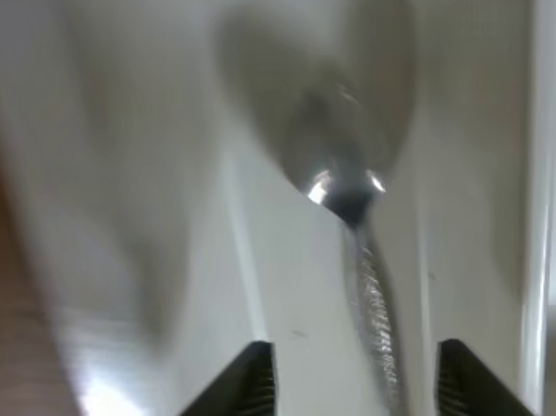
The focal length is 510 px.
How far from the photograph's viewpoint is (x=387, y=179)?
137mm

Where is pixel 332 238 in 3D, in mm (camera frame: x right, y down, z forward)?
(16, 9, 147)

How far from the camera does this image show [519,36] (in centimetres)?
12.0

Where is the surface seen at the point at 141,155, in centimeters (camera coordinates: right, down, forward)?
(-3.5, -1.4, 14.1)

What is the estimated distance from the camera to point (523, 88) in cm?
12.5

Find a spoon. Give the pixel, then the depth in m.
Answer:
(356, 241), 0.147 m

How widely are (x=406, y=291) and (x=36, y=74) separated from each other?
0.377ft

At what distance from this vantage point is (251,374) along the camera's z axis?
0.265 ft

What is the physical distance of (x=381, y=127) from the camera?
13.1 cm

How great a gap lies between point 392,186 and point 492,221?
3.2cm

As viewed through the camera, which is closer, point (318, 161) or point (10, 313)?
point (318, 161)

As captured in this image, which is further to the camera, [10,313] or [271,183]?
[10,313]

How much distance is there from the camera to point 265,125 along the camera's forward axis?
0.13m

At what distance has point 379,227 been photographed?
0.14m

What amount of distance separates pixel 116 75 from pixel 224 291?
0.07 metres

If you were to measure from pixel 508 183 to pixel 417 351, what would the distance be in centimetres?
6.1

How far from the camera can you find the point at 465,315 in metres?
0.15

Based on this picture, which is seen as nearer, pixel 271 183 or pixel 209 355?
pixel 271 183
